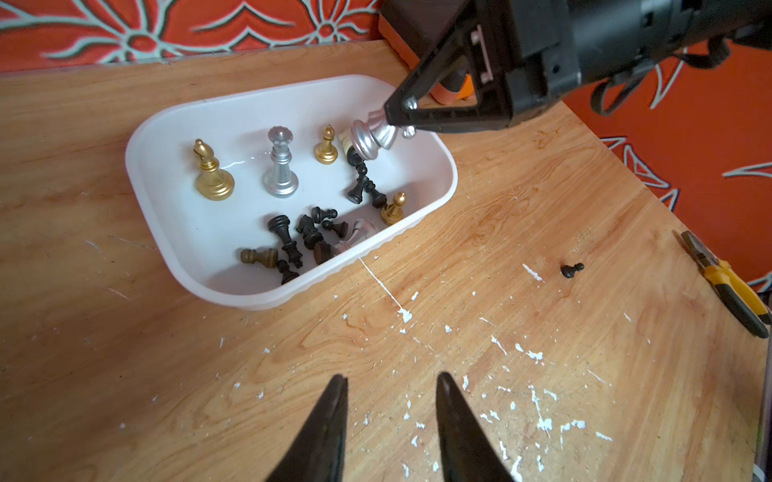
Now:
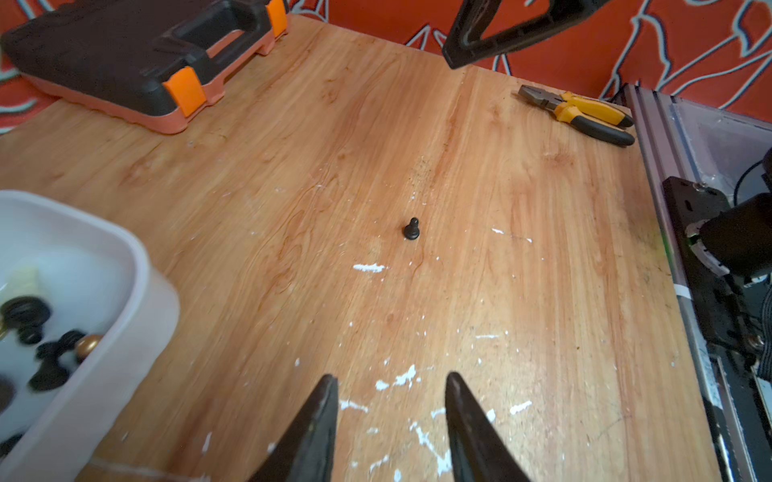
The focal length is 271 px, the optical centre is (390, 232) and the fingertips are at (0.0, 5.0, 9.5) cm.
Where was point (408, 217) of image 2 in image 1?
[568, 261]
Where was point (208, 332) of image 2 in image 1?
[430, 236]
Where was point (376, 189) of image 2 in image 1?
[552, 227]
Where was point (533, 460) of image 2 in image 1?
[599, 475]
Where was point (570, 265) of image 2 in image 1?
[674, 381]
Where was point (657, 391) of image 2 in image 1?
out of view
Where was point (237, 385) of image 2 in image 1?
[438, 278]
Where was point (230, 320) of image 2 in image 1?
[443, 239]
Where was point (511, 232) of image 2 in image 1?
[637, 325]
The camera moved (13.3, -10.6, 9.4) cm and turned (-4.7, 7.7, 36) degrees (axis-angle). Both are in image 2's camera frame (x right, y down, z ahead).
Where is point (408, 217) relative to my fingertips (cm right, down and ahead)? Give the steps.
In image 1: (568, 261)
Lens distortion: small
Without the rotation = (568, 261) rotated by (4.7, -7.7, -36) degrees = (501, 146)
Disparity in x = 501 - 408 = 93 px
Pixels from centre = 501 - 390 = 111 px
Depth = (focal length * move right - pixels from centre * move ahead) / disparity = (271 * 13.3 - 111 * 9.4) / 93 = (3604.3 - 1043.4) / 93 = 2560.9 / 93 = 27.5 cm
Right of the camera = (x - centre x) * depth / focal length = (408 - 390) * 27.5 / 271 = 1.8 cm
Down from the camera = (y - centre y) * depth / focal length = (217 - 232) * 27.5 / 271 = -1.5 cm
Offset = (right, down, depth) - fingertips = (1.8, -1.5, 27.5) - (0.0, 5.0, 9.5) = (1.8, -6.5, 18.0) cm
Would the fingertips close on that exact spot? no
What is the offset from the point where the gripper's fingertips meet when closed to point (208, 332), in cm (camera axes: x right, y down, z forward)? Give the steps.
In image 1: (430, 236)
Lens distortion: small
Without the rotation = (430, 236) rotated by (4.7, -7.7, -36) degrees = (384, 202)
Disparity in x = 384 - 208 = 176 px
Pixels from centre = 384 - 390 = -6 px
Depth = (focal length * move right - pixels from centre * move ahead) / disparity = (271 * 13.3 - (-6) * 9.4) / 176 = (3604.3 - (-56.4)) / 176 = 3660.7 / 176 = 20.8 cm
Right of the camera ≈ -14.0 cm
Down from the camera ≈ 7.2 cm
Offset = (right, down, depth) - fingertips = (-14.0, 7.2, 20.8) - (0.0, 5.0, 9.5) = (-14.0, 2.2, 11.3) cm
Would the fingertips close on that exact spot? no
